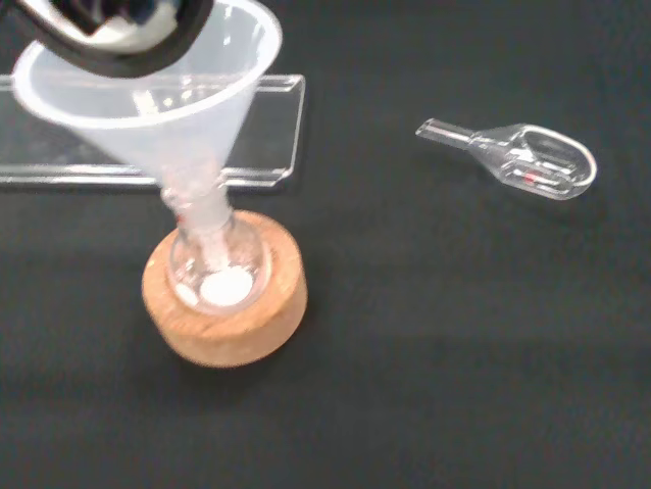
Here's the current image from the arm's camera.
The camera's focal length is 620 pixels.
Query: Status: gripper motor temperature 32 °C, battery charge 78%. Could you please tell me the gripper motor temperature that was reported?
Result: 32 °C
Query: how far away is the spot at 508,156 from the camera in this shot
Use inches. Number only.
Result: 14.4
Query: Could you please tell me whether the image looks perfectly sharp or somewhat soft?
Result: The image looks somewhat soft and slightly blurry.
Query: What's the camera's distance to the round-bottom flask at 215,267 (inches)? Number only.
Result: 11.8
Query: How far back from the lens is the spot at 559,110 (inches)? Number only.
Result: 16.2
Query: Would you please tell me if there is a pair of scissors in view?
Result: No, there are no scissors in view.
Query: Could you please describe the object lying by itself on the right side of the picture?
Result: It is a clear glass vessel with a rounded, open scoop-like body and a narrow tube at one end.
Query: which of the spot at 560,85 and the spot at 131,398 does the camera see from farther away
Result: spot at 560,85
